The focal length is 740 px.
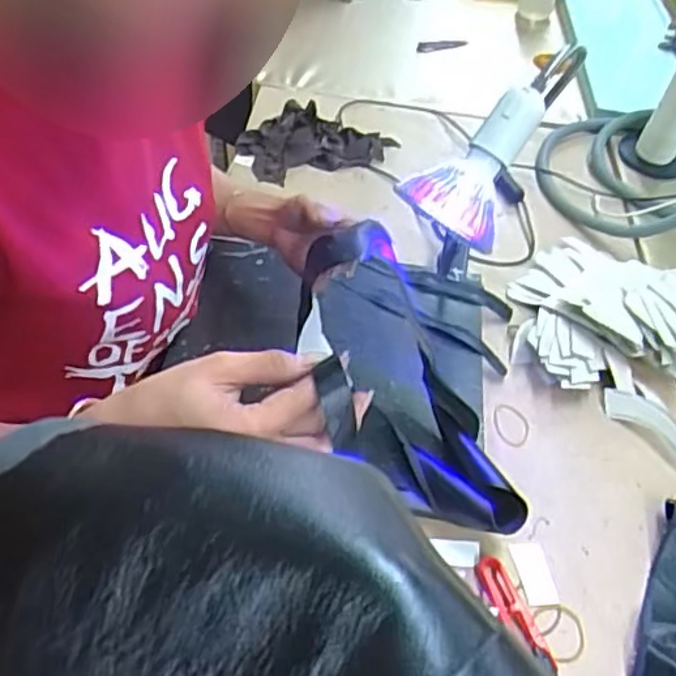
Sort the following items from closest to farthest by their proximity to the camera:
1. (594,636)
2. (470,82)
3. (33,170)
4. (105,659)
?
1. (105,659)
2. (33,170)
3. (594,636)
4. (470,82)

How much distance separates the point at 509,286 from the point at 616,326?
136mm

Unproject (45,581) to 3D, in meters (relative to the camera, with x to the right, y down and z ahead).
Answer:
(-0.041, 0.034, 0.104)

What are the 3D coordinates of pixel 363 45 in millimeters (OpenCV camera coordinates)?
(41, -472, 1186)

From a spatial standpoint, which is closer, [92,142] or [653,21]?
[92,142]

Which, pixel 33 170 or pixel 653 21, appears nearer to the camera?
pixel 33 170

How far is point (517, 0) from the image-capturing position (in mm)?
1371

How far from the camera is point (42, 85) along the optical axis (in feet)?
1.549

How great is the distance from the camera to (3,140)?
46.3 centimetres

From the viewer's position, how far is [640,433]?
0.715 meters

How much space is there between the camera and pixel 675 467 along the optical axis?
2.277 ft

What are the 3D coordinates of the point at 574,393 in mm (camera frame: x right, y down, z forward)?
(240, 56, 744)

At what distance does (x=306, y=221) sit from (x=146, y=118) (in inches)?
6.78

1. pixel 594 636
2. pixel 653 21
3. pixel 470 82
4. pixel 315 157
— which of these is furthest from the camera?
pixel 653 21

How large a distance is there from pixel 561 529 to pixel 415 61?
851 millimetres

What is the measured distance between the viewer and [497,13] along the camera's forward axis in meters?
1.357

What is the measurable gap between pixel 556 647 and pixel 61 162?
19.94 inches

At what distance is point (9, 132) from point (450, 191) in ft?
0.980

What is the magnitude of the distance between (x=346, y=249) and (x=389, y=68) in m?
0.684

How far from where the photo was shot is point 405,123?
110.1 cm

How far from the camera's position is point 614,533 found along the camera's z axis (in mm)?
647

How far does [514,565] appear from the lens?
2.014 ft

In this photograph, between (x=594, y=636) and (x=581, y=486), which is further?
(x=581, y=486)
